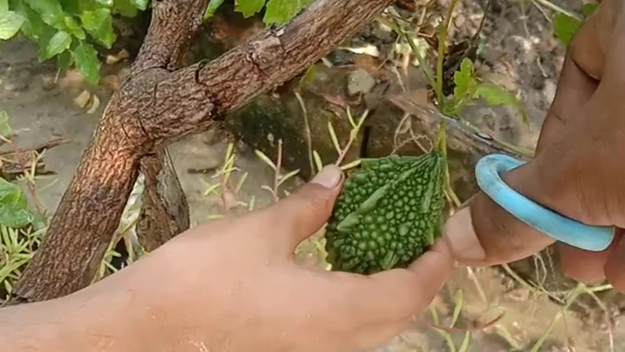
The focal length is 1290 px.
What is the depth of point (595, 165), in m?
0.524
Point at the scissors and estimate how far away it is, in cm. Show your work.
Pixel: (536, 209)
Opposite edges: (475, 168), (602, 250)
Span in pixels = sqrt((602 - 475)^2 + (250 - 168)^2) = 151 px
Actual span ≈ 6.6 cm
Depth = focal length * actual span / span in pixels = 1290 * 6.6 / 151 = 56.4 cm
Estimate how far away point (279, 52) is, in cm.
56.0
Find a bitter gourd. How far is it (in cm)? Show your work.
Pixel: (386, 213)
Opposite edges: (334, 269), (441, 155)
Span in pixels = sqrt((441 - 334)^2 + (269 - 155)^2) = 156 px
Actual span ≈ 6.9 cm
Depth = focal length * actual span / span in pixels = 1290 * 6.9 / 156 = 57.1 cm
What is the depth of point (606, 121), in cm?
51.8
